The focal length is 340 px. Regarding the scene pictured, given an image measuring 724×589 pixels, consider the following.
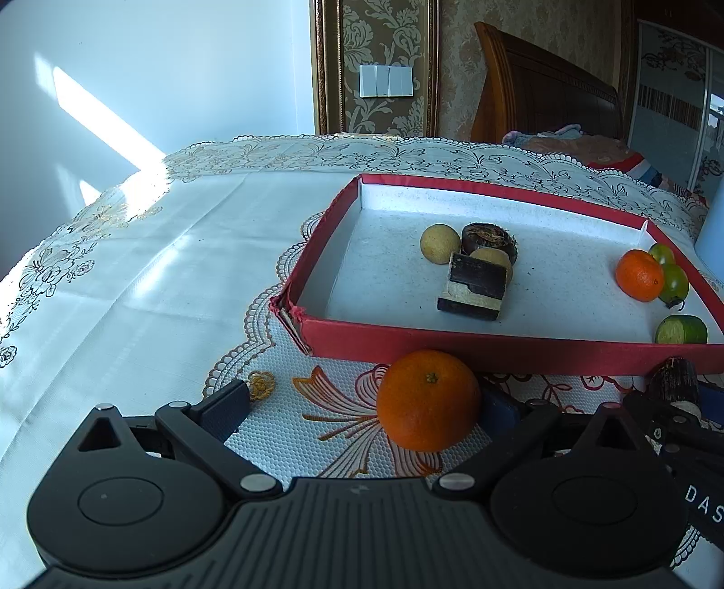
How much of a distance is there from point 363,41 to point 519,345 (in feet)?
2.822

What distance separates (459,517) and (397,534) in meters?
0.012

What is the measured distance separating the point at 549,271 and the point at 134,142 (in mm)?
835

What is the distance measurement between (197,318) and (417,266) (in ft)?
0.504

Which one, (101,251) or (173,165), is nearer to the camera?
(101,251)

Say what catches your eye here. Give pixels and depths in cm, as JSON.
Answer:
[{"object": "orange", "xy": [428, 405], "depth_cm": 11.9}, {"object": "red tray", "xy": [497, 351], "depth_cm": 14.6}, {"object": "tabletop", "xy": [180, 271], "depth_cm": 23.8}]

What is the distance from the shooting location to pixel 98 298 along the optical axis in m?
0.214

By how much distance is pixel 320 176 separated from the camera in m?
0.381

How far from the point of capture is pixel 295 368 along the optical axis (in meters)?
0.170

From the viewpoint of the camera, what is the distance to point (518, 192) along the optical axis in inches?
11.00

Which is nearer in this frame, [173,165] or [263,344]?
[263,344]

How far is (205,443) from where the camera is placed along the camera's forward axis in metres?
0.073

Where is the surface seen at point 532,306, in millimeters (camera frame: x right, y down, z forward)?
(114, 4, 202)

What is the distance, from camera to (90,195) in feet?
1.933

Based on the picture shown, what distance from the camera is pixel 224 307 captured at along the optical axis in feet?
0.677

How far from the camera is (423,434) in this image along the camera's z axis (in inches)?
4.69

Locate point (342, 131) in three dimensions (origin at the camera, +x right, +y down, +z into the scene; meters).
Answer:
(-0.042, -0.434, 0.791)
